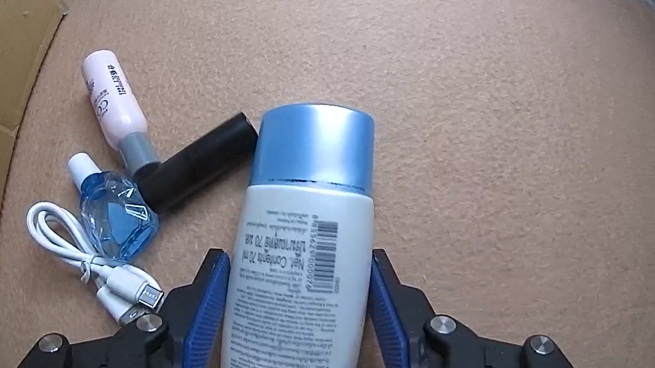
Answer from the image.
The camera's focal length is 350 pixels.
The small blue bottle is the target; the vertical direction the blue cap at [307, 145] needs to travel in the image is down.
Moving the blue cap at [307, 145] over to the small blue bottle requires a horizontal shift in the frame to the left.
